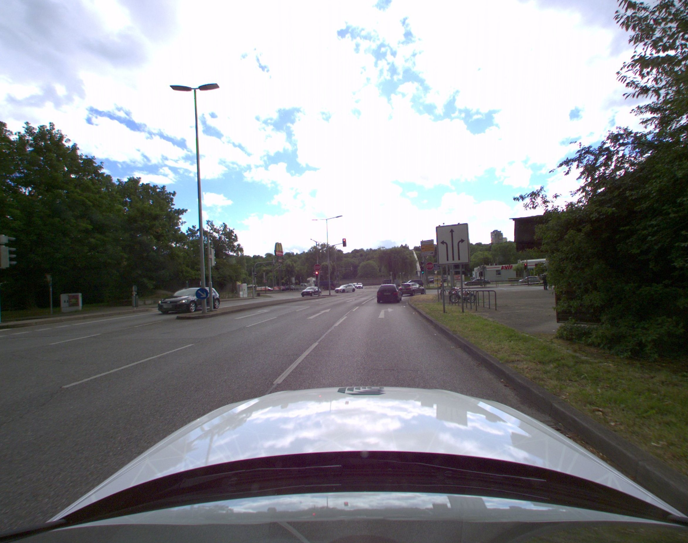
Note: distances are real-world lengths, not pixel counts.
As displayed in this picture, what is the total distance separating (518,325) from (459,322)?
1.60m

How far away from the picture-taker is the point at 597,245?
5.47m

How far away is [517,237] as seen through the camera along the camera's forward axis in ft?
24.0

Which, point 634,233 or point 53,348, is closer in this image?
point 634,233

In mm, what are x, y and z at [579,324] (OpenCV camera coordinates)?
(4946, 1109, 5693)

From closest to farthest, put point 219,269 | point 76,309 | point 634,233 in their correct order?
1. point 634,233
2. point 76,309
3. point 219,269

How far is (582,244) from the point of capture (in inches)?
205

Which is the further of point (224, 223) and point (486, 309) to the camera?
point (224, 223)

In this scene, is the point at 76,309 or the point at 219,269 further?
the point at 219,269

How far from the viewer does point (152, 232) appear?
1131 inches

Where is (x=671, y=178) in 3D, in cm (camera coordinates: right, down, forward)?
(484, -136, 400)

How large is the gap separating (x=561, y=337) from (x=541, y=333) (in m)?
0.70

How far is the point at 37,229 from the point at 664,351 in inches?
1261

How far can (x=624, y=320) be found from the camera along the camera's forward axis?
4826 millimetres

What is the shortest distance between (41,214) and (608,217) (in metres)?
31.7

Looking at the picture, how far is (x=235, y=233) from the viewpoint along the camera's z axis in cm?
3991

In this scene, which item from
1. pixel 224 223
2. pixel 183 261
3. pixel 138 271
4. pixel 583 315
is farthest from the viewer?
pixel 224 223

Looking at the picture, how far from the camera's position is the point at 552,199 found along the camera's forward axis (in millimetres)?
5662

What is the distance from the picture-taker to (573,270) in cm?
560

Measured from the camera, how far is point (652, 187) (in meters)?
4.24

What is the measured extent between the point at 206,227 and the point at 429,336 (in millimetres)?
38756

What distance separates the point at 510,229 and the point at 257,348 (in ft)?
22.9

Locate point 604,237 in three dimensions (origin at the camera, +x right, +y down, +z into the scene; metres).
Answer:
(5.13, -0.66, 5.36)
